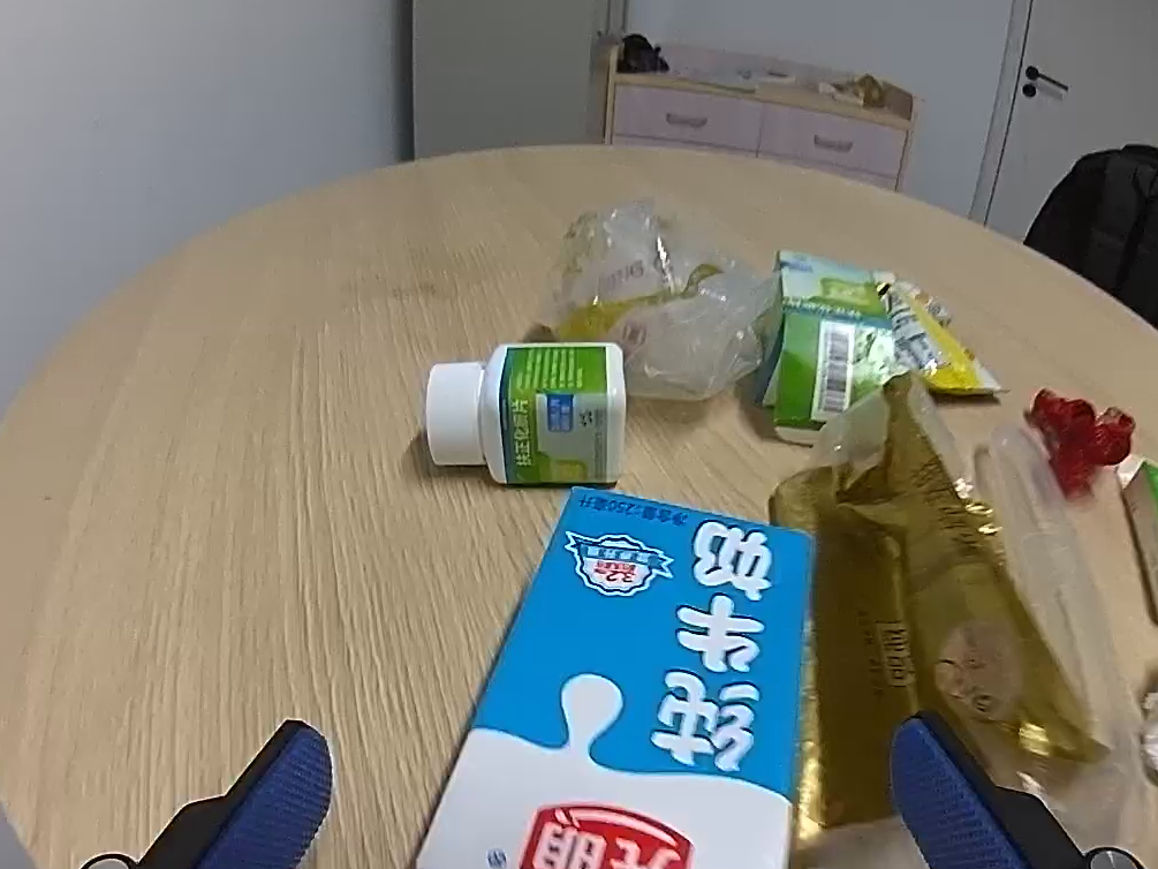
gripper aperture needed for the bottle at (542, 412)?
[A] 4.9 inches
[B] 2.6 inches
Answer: B
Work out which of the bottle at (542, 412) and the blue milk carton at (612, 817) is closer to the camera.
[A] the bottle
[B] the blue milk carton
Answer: B
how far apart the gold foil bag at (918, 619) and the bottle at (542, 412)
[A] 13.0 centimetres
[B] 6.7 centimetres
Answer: A
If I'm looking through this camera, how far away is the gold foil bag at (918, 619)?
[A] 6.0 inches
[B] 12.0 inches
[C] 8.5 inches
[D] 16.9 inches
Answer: A
